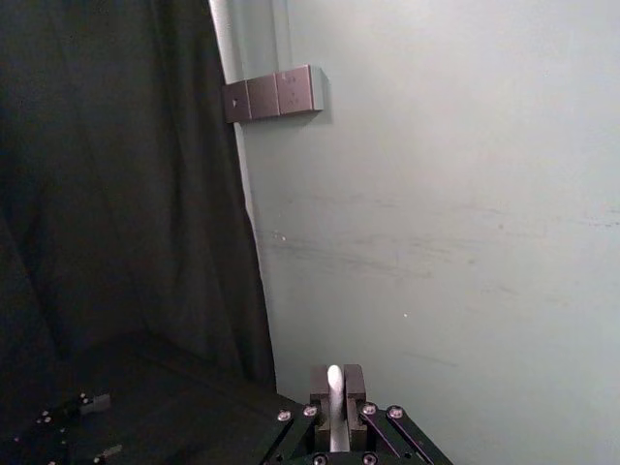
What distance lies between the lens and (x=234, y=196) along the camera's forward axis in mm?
973

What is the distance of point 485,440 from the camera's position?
2.565 feet

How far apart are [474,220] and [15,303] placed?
90.7 cm

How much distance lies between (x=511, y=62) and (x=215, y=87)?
25.12 inches

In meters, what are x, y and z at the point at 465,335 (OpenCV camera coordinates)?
(0.307, 0.203, 0.748)

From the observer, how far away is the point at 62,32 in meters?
0.74

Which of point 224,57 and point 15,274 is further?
point 224,57

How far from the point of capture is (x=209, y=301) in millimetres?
1029

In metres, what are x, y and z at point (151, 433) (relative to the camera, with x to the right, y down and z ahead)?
(-0.249, 0.316, 0.595)

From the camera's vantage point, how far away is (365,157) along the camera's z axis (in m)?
0.78

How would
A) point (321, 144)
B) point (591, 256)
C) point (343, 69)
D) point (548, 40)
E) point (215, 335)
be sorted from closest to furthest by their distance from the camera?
point (548, 40), point (591, 256), point (343, 69), point (321, 144), point (215, 335)

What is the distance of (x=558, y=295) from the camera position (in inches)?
24.85

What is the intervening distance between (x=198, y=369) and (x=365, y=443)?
27.33 inches

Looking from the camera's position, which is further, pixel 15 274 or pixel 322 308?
pixel 322 308

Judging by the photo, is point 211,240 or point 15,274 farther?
point 211,240

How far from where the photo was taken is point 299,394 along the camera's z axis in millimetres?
1093

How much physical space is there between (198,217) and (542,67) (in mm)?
773

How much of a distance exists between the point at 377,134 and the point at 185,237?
53.6 cm

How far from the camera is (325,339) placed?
97.7 cm

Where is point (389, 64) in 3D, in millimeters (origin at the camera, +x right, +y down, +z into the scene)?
(148, -310, 698)

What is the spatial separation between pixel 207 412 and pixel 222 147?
0.60 metres

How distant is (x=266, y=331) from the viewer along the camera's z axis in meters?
1.07

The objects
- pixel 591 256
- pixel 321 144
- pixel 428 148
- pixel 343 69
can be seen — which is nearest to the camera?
pixel 591 256
